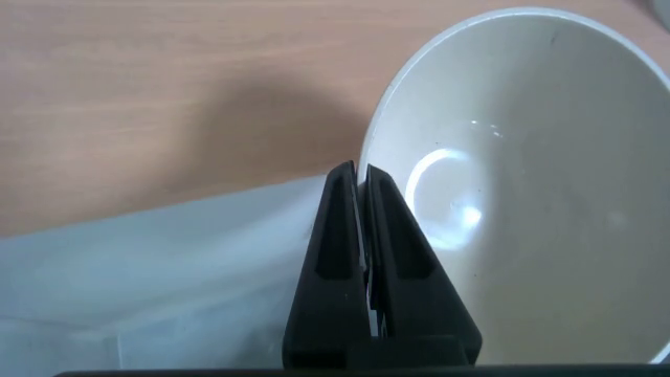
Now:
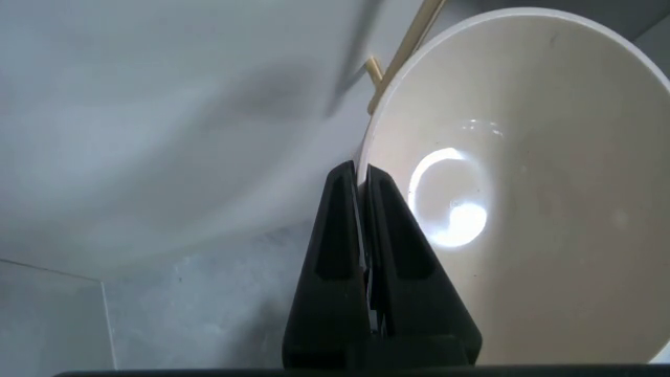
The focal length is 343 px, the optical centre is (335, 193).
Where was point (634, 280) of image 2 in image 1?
out of view
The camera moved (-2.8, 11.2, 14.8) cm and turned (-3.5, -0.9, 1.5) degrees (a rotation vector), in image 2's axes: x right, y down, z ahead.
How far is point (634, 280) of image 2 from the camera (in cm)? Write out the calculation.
Match in image 1: out of view, so can't triangulate
Depth ≈ 14.6 cm
